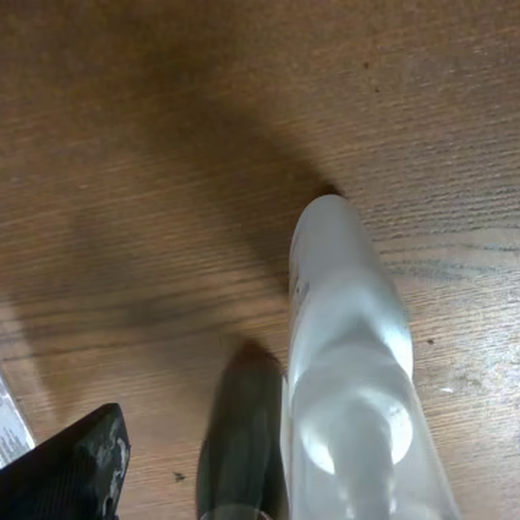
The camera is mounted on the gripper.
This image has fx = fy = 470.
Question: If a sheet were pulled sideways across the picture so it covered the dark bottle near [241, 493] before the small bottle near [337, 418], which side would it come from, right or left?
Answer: left

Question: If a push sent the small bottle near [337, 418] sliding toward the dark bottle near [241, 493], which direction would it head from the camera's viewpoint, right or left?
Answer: left

